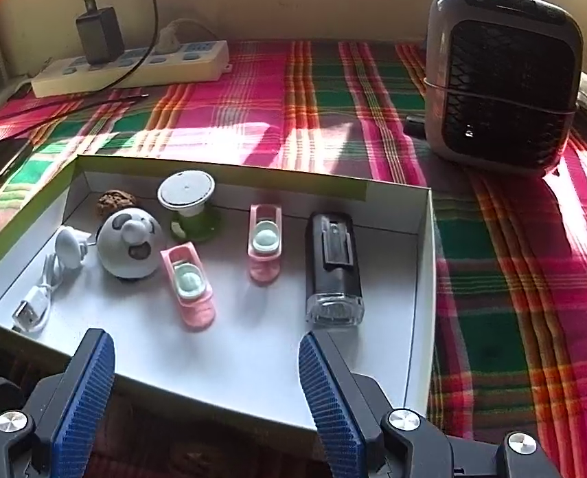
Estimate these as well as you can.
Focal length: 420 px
Along the viewing direction, how far away is pixel [195, 16]? In inches, please.
Answer: approximately 20 inches
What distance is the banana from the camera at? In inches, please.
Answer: no banana in view
what is distance of pixel [442, 90] to the camera
In inches, please.
Answer: approximately 11 inches
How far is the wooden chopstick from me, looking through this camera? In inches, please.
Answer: wooden chopstick not visible
